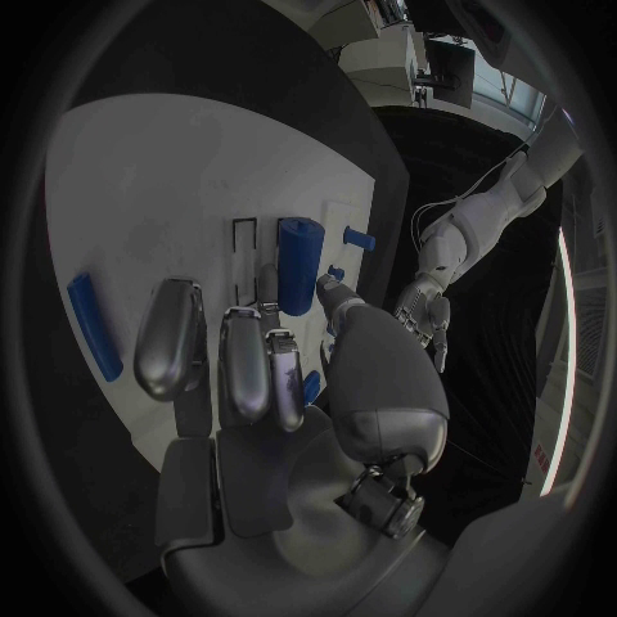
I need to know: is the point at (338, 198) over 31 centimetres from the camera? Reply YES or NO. NO.
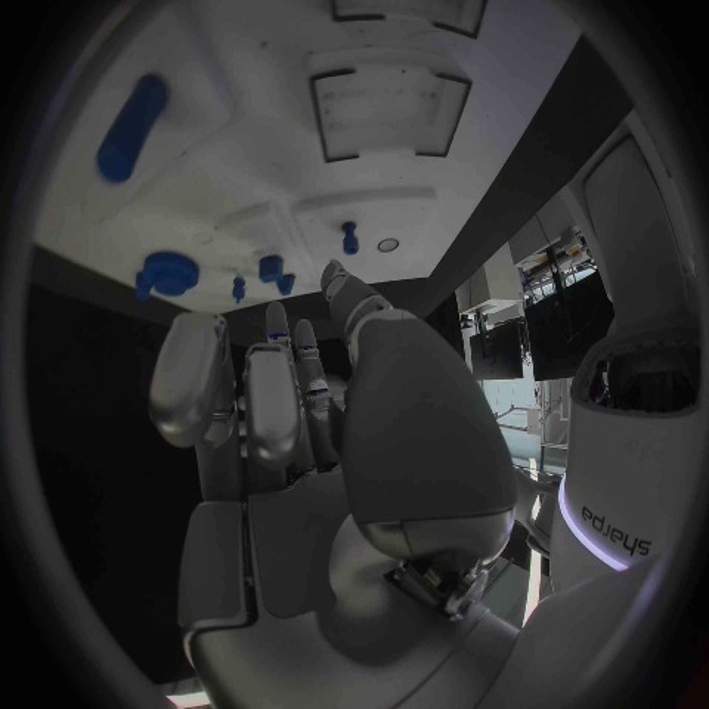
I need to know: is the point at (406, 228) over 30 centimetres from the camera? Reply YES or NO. NO.
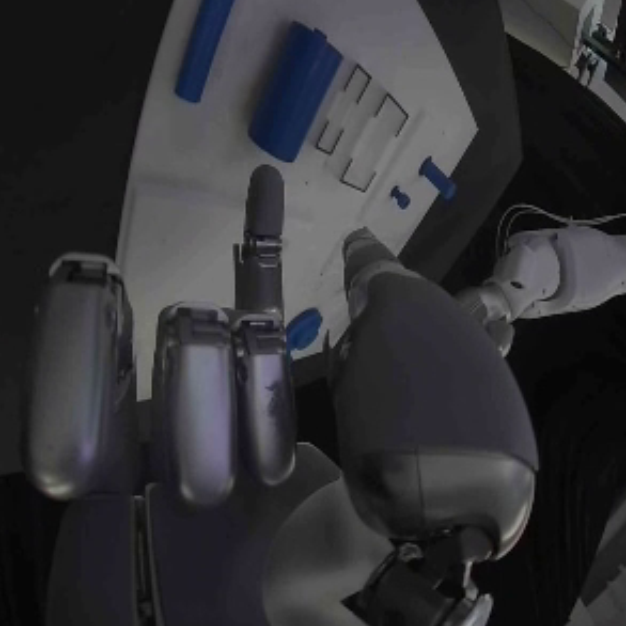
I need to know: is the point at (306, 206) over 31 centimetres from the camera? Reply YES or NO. NO.
